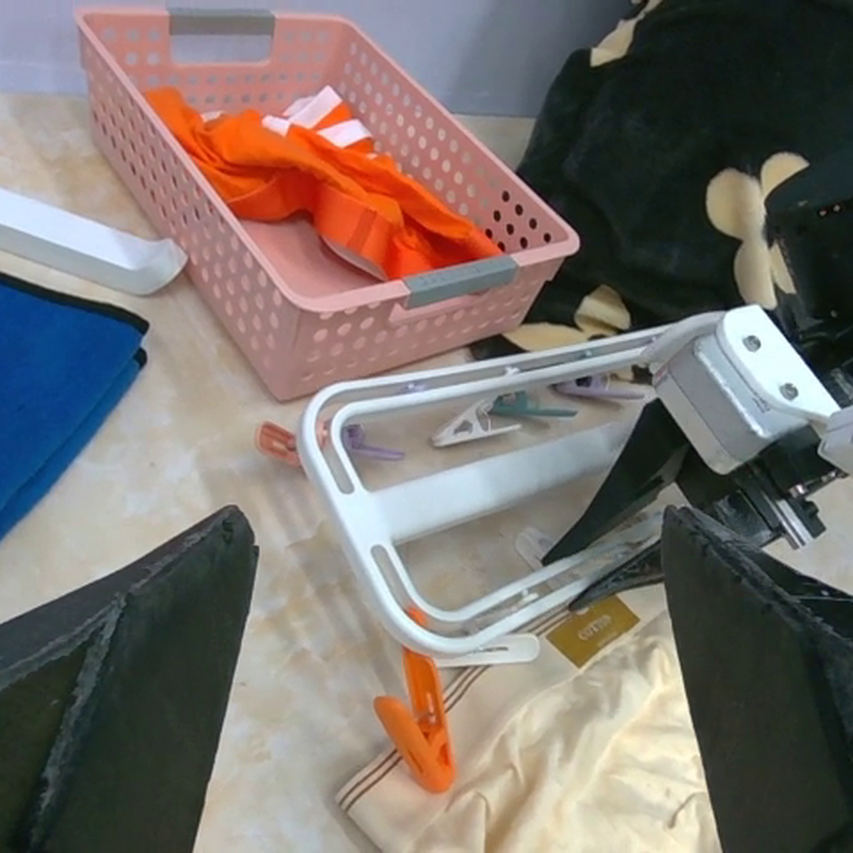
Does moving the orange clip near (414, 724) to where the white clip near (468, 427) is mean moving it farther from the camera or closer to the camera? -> farther
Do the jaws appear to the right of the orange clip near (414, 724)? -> yes
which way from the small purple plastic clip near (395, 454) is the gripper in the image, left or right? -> right
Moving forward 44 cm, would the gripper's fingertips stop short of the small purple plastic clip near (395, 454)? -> no
